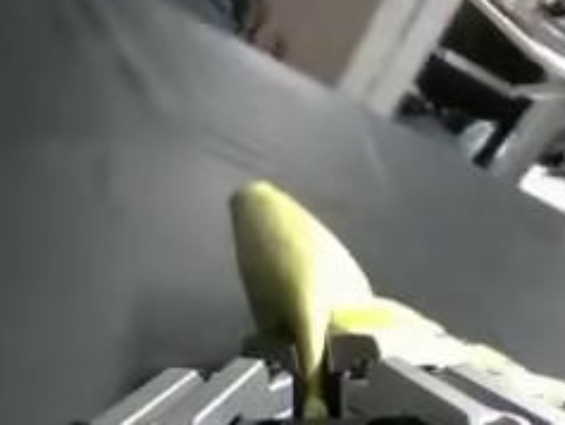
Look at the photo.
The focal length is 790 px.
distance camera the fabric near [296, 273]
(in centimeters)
25.1

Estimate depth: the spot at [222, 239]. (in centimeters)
33.7

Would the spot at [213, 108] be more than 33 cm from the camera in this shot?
yes

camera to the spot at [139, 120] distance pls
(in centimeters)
38.6

